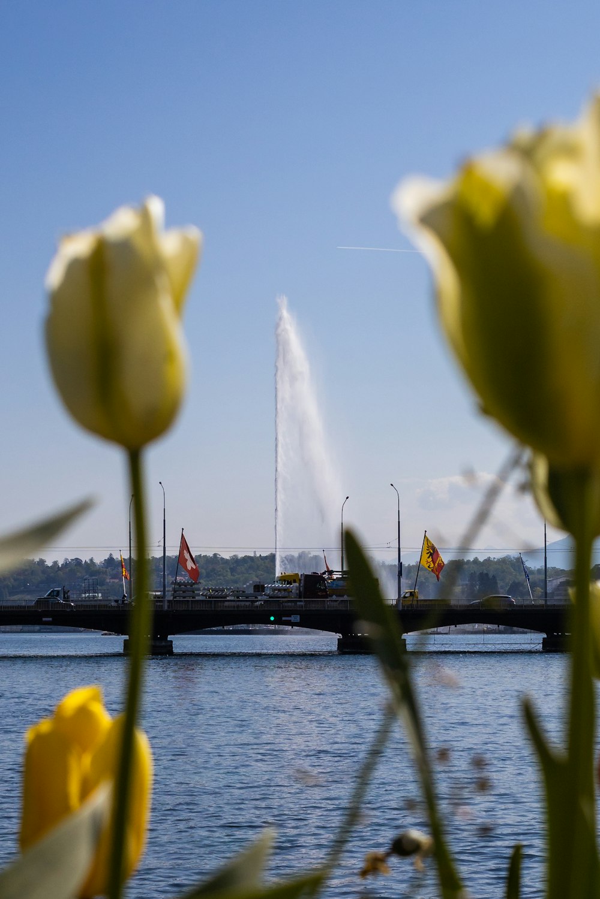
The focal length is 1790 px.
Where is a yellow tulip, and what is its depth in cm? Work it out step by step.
Pixel: (122, 323)
Edges: (114, 442), (129, 208)
Apparent size = √((129 − 114)² + (442 − 208)²) = 234 px
Physical size ≈ 6.5 cm
Distance from the camera = focal length × physical size / apparent size = 1790 × 6.5 / 234 = 49.7 cm
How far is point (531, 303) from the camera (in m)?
0.494
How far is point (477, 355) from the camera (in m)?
0.494
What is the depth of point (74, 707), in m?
0.499
